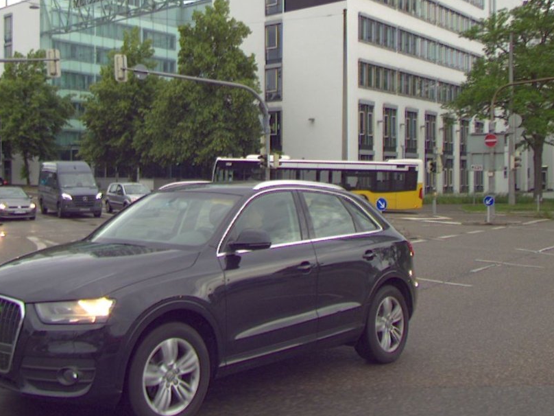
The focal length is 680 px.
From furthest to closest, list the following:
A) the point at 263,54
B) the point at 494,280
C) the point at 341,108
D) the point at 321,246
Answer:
1. the point at 263,54
2. the point at 341,108
3. the point at 494,280
4. the point at 321,246

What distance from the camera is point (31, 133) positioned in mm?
62746

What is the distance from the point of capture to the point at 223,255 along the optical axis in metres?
4.76

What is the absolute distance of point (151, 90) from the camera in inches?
2137

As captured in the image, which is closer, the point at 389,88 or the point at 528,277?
the point at 528,277

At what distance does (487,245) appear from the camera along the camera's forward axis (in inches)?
739

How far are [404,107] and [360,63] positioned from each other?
8.13 meters

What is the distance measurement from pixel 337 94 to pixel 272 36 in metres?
7.66

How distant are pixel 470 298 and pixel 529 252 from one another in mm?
7366

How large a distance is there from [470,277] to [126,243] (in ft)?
28.9

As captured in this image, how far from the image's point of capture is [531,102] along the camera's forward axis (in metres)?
48.4

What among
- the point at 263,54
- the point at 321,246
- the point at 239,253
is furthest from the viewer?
the point at 263,54

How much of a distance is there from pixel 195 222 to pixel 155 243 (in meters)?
1.61

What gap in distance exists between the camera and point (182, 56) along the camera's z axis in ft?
163

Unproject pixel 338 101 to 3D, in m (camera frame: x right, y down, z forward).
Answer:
(4.45, -7.81, 52.96)

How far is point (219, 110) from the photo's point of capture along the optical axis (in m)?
46.9

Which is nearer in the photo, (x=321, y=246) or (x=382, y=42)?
(x=321, y=246)

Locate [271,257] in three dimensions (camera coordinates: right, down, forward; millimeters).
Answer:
(-54, 333, 4969)

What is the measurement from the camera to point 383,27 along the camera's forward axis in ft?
193

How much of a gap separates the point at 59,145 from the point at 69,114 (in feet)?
12.1

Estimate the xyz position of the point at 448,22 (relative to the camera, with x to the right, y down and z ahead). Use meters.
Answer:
(15.81, -16.91, 67.43)

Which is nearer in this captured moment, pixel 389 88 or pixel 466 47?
pixel 389 88

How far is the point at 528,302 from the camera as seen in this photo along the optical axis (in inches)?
386
